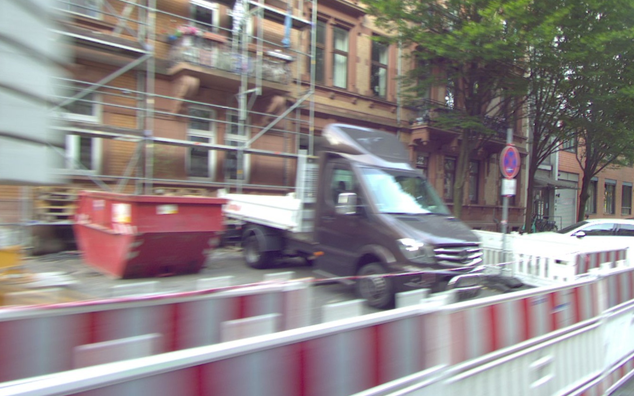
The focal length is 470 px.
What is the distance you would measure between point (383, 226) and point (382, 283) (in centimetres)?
83

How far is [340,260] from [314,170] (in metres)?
1.85

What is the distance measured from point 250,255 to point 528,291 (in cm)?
559

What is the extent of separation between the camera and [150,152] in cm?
1251

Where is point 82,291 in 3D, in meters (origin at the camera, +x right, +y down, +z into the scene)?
(-3.47, 1.34, 6.95)

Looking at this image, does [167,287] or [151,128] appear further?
[151,128]

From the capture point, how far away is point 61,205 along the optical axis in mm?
10430

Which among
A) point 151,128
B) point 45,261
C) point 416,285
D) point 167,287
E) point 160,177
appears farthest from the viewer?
point 160,177

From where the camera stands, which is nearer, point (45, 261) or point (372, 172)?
point (372, 172)

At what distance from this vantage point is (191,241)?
8.38m

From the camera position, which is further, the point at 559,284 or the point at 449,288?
the point at 559,284

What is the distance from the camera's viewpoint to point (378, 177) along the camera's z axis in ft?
24.7

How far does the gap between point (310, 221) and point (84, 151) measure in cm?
813

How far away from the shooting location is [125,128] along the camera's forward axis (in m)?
11.1

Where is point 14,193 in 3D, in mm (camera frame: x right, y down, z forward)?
(-6828, -89, 10675)

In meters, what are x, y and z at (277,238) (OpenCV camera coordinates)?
(-0.83, 0.82, 9.81)

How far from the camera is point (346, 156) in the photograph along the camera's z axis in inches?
311

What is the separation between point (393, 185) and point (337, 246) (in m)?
2.00

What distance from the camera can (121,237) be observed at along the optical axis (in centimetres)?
801

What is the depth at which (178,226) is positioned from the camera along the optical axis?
805cm

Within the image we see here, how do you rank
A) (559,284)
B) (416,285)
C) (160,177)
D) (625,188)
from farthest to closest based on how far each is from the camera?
(625,188) > (160,177) > (559,284) > (416,285)

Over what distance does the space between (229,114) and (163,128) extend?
6.20 ft

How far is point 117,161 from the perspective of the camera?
12.1 meters
